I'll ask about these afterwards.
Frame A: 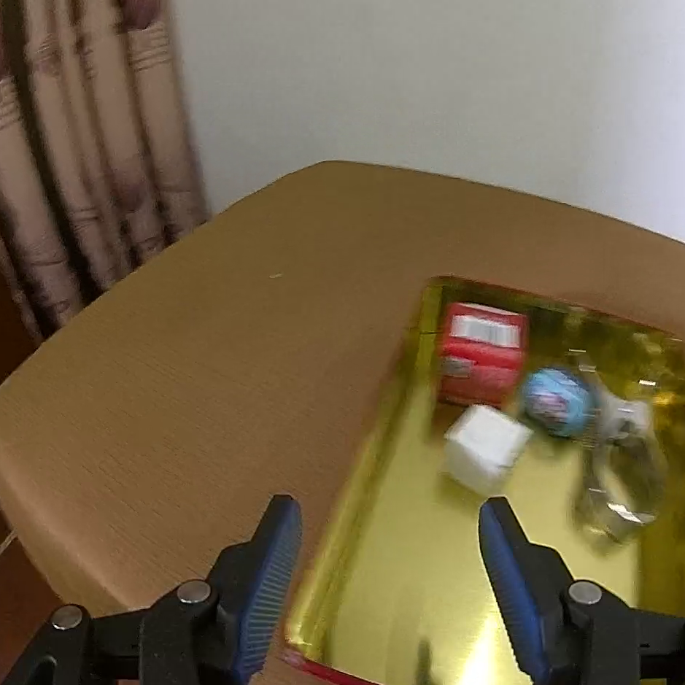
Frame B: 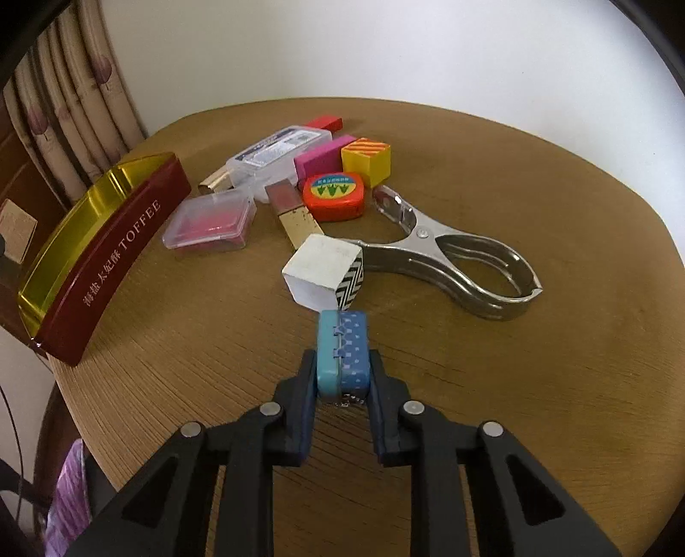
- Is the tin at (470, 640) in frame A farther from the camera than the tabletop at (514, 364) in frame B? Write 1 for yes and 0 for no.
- 1
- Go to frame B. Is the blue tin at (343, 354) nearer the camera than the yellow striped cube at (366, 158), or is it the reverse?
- the blue tin
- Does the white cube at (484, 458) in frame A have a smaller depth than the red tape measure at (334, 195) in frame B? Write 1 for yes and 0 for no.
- 0
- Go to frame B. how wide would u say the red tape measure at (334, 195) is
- 4.3 centimeters
